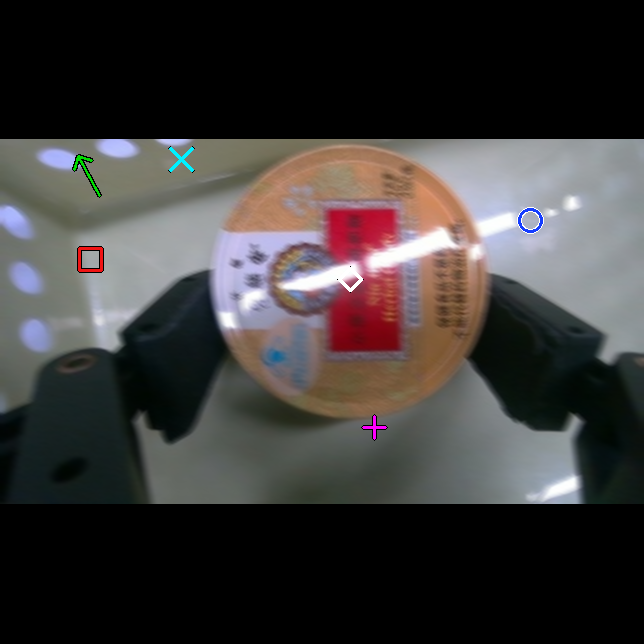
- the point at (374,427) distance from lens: 102 mm.
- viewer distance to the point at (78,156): 86 mm.
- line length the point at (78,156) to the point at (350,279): 79 mm.
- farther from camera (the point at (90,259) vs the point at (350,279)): The point at (90,259).
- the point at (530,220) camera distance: 106 mm.
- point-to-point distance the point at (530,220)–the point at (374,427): 84 mm.
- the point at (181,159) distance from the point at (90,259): 44 mm.
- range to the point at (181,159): 96 mm.
